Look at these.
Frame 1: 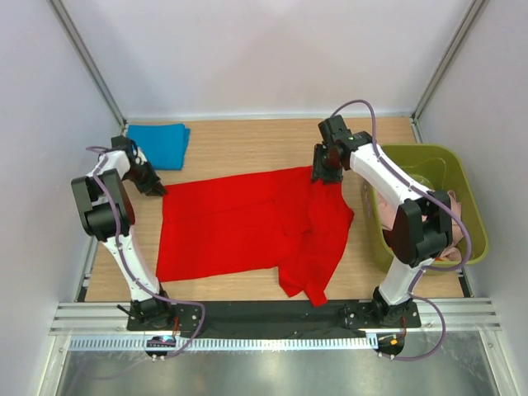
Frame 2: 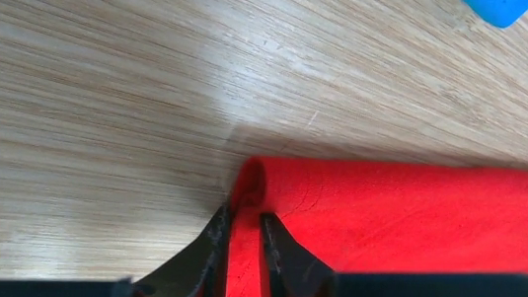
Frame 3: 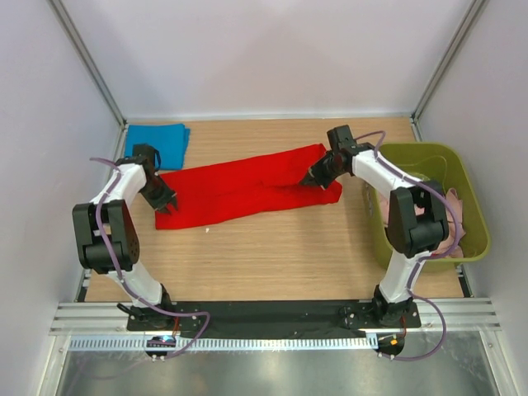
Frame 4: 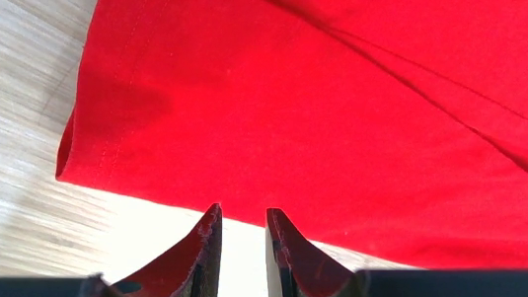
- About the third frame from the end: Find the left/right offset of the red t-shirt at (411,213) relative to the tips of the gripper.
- It comes to 82 mm to the right.
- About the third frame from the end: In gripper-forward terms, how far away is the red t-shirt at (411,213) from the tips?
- The red t-shirt at (411,213) is 23 mm ahead.
